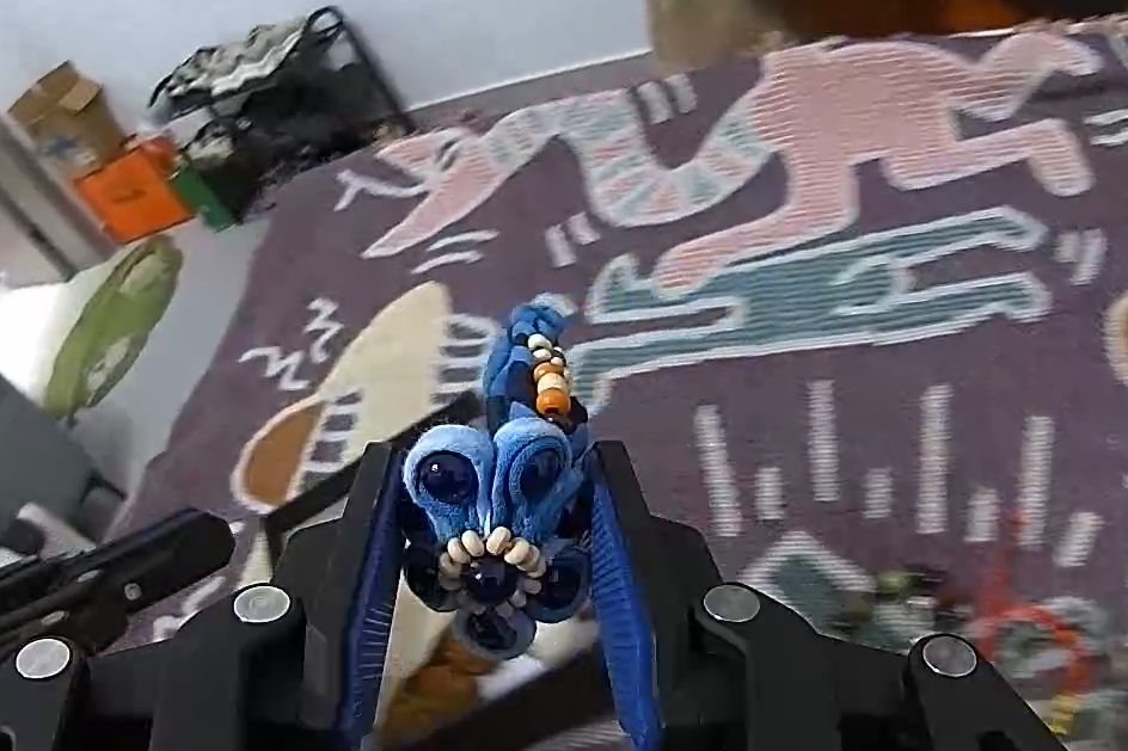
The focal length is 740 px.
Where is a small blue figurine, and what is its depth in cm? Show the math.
Position in the image: (494, 522)
Opposite edges: (402, 479), (589, 482)
Size in pixels = √((589 - 402)² + (482 - 479)²) = 187 px
True size ≈ 2.8 cm
Depth = focal length · true size / size in pixels = 740 · 2.8 / 187 = 11.1 cm
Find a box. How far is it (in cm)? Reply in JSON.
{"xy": [62, 112], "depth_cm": 217.9}
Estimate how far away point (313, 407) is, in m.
0.399
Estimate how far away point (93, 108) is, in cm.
224.6
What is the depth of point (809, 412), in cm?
27.4
